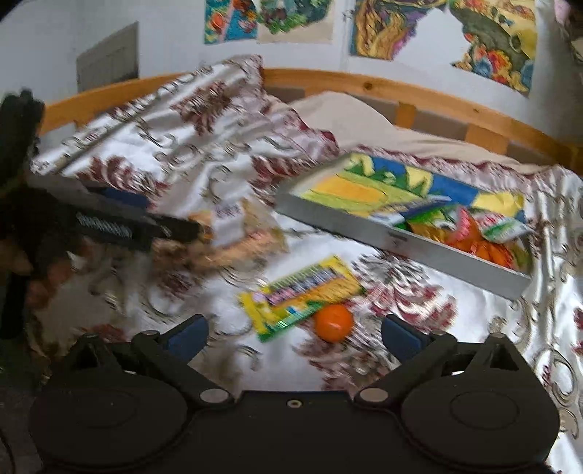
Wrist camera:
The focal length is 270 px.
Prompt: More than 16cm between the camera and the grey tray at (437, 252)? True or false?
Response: True.

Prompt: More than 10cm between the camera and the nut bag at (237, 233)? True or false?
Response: True.

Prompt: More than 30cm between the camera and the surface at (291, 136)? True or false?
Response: True.

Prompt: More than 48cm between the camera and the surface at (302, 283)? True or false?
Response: False.

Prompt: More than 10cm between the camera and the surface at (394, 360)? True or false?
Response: True.

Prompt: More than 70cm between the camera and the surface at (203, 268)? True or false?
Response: False.

